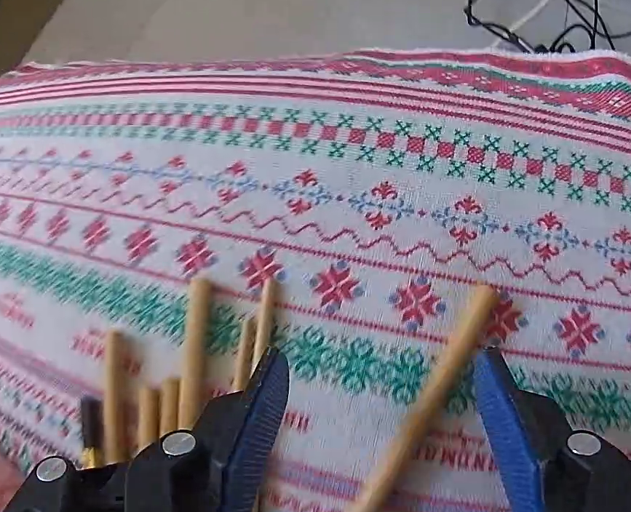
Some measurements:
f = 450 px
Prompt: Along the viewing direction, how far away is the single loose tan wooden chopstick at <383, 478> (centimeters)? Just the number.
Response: 13.2

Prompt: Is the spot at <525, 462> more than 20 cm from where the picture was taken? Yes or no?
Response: no

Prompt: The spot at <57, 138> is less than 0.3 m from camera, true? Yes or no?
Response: yes

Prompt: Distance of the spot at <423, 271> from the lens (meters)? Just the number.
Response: 0.147

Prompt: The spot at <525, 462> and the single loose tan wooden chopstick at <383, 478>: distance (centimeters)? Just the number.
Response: 7.3

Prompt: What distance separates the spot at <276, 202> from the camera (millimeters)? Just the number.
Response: 166

